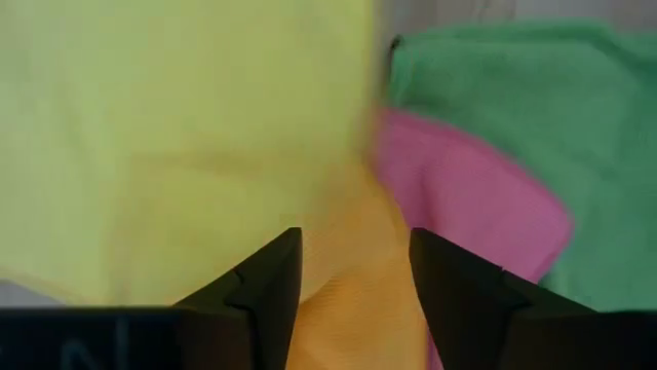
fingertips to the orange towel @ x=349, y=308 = 0.060 m.
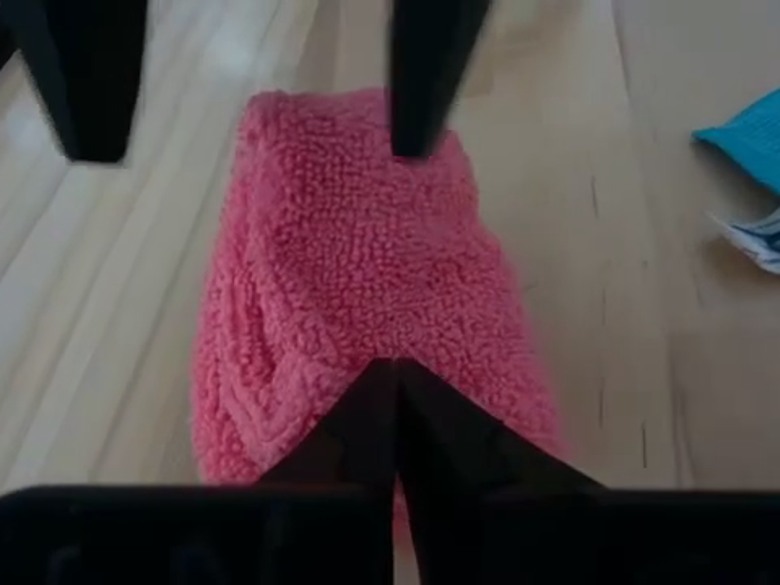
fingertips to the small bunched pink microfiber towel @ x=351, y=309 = 0.021 m.
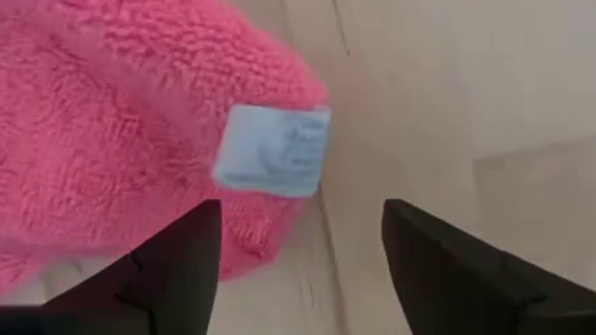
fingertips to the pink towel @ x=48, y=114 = 0.072 m.
